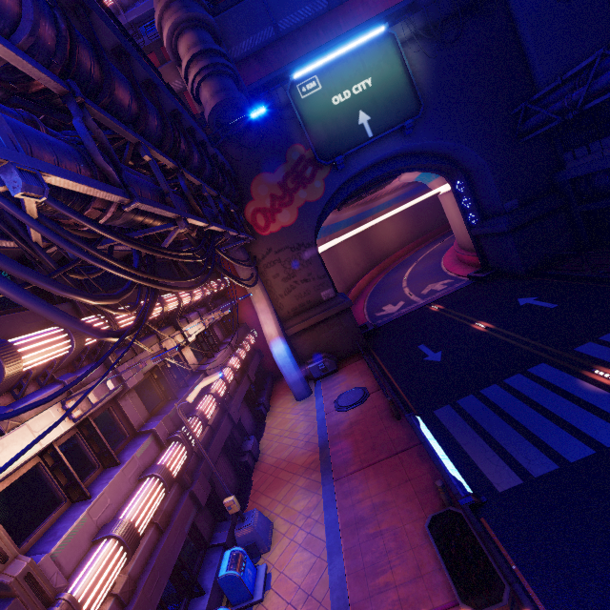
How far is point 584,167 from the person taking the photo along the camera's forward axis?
18703 mm

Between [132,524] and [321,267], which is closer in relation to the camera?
[132,524]

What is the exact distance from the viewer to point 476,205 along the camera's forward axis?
24.0 metres

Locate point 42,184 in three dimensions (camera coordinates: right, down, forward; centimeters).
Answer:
(-340, -156, 395)

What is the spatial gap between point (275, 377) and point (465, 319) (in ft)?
49.6

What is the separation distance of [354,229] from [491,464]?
43068 millimetres

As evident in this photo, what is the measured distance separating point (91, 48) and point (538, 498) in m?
15.2

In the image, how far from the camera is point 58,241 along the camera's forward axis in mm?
4598

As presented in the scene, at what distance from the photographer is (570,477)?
8180mm

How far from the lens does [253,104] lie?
66.0ft

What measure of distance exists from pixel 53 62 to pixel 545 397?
16.4m

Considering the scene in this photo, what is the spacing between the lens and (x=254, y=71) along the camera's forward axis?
21984 millimetres

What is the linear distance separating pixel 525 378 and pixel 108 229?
15.0 meters

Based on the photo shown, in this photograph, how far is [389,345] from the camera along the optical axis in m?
21.9

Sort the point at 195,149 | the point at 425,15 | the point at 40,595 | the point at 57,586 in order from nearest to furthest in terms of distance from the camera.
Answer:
the point at 40,595 → the point at 57,586 → the point at 195,149 → the point at 425,15

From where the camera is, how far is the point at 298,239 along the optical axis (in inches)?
862

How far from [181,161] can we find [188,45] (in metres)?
10.9

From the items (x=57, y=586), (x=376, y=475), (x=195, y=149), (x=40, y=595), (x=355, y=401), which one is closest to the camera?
(x=40, y=595)

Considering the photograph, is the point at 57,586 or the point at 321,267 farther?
the point at 321,267

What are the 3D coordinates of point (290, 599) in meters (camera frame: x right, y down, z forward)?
(-0.41, 8.12, 8.42)

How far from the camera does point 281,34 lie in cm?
2150

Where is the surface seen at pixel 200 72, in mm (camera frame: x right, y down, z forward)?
(-5705, -12686, 16672)
